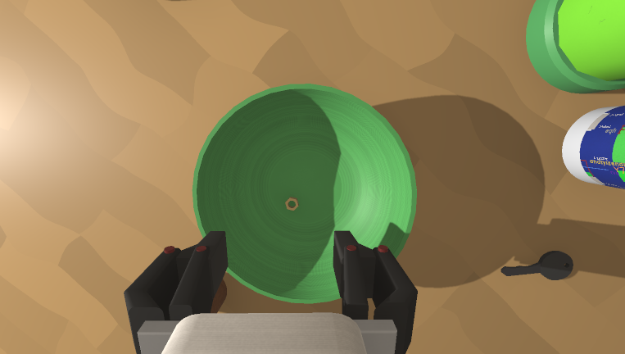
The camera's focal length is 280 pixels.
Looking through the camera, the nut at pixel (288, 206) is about 22.7 cm away.
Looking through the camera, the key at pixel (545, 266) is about 23.2 cm away.
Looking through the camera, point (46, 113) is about 23.2 cm away.
